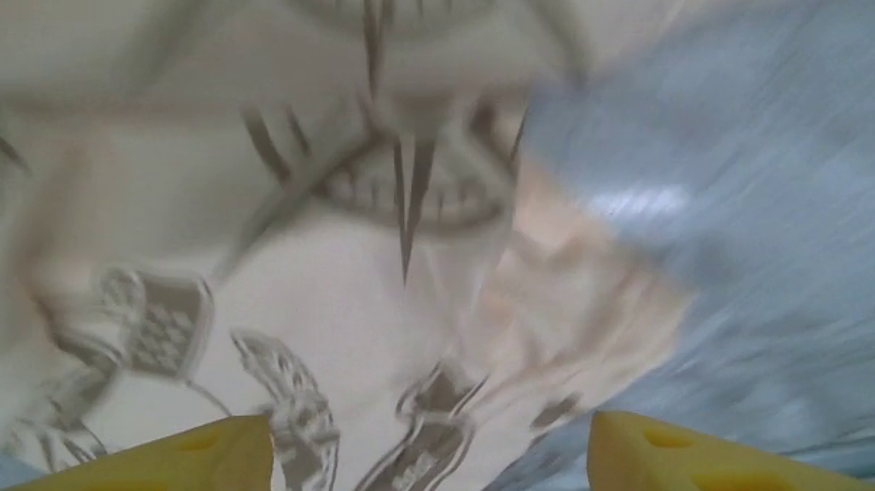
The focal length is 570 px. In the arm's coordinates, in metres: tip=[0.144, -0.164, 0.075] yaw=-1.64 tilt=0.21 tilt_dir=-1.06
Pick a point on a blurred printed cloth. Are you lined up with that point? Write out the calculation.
Blurred printed cloth: pixel (355, 319)
Spot straight below the gripper: (386, 294)
Offset right in the image ≈ -0.009 m
Offset up in the image ≈ -0.007 m
Image right, in the arm's axes = (cos(yaw), sin(yaw)) = (cos(-1.64), sin(-1.64)) = (-0.069, -0.998)
Image up, in the arm's axes = (-sin(yaw), cos(yaw)) = (0.998, -0.069)
Move = offset right × image right + offset up × image up = -0.009 × (-0.069, -0.998) + (-0.007) × (0.998, -0.069) = (-0.006, 0.009) m
Target = tip + move = (0.144, -0.164) + (-0.006, 0.009) = (0.138, -0.155) m
Length of the move = √((-0.006)² + 0.009²) = 0.011 m
Lined up (within 0.02 m)? 0.011 < 0.02, so yes
